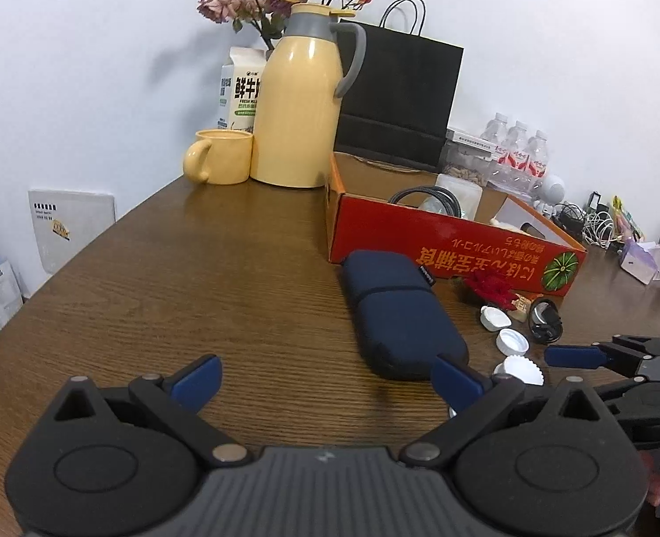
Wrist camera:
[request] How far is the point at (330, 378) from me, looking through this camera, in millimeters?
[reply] It's about 197 mm away.
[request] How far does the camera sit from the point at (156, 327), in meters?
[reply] Roughly 0.21 m.
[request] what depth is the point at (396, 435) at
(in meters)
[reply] I'd estimate 0.17 m.
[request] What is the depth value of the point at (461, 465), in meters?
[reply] I'd say 0.05 m.
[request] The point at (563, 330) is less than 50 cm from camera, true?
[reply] yes
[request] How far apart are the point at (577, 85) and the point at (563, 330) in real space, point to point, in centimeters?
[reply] Just about 77 cm.
